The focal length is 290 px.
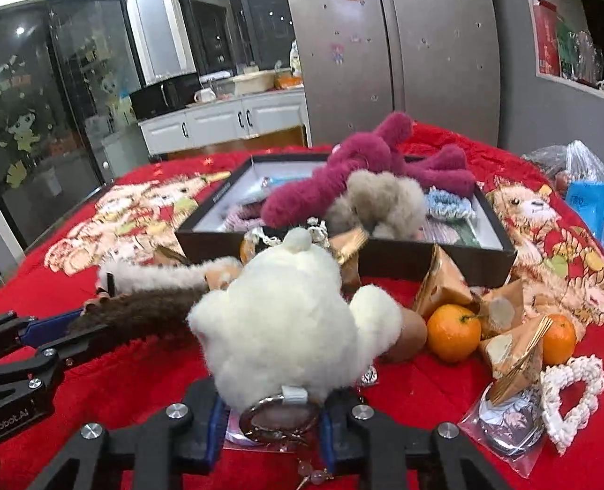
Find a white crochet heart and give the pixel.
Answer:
(575, 397)

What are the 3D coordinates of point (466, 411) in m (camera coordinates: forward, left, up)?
(0.132, -0.104, -0.095)

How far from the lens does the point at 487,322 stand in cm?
16.4

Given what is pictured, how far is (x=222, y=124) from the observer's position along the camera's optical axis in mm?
1732

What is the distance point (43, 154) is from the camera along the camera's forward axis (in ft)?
3.826

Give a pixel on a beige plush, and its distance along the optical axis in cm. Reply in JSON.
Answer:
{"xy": [382, 200], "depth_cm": 23.9}

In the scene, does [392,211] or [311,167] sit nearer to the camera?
[392,211]

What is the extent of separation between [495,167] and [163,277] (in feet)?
1.653

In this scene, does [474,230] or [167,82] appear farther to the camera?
[167,82]

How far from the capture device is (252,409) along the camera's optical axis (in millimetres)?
67

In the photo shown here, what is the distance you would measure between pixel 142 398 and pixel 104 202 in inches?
18.70

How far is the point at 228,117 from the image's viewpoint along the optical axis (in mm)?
1701

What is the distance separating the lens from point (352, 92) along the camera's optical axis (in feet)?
3.674

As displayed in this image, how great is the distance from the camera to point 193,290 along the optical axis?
0.597 feet

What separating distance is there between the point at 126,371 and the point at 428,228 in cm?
30.4

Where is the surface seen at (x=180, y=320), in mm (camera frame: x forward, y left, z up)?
(170, 79, -48)

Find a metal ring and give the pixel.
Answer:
(275, 418)

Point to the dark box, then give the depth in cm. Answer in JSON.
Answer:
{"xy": [415, 261], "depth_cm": 21.6}

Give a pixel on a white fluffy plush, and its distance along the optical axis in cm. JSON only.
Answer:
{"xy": [289, 312], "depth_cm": 7.1}

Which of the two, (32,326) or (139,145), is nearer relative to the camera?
(32,326)

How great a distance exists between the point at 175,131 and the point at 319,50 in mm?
1243

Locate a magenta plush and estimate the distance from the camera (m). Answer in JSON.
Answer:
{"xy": [368, 162], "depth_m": 0.273}

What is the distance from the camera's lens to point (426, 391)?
0.149m
